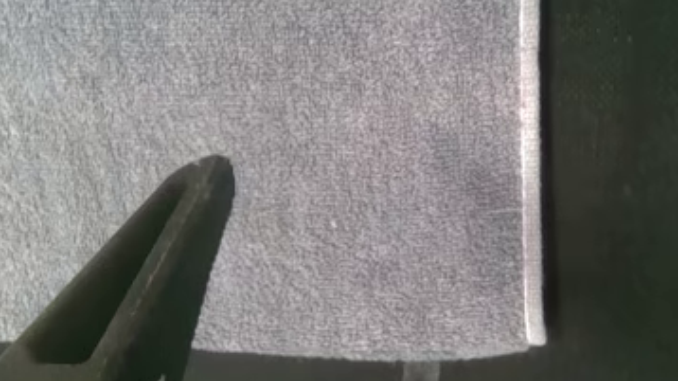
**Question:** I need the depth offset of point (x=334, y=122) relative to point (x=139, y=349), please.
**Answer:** Approx. 113mm.

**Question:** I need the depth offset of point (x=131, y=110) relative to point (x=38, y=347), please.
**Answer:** Approx. 133mm.

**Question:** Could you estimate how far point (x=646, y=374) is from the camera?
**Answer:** Approx. 204mm.

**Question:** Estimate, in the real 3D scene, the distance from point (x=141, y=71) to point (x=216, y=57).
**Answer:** Approx. 27mm.

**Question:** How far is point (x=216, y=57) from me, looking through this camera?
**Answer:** Approx. 204mm.

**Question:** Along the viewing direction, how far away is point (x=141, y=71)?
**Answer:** Approx. 212mm.

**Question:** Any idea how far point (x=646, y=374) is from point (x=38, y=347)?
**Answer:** Approx. 195mm.

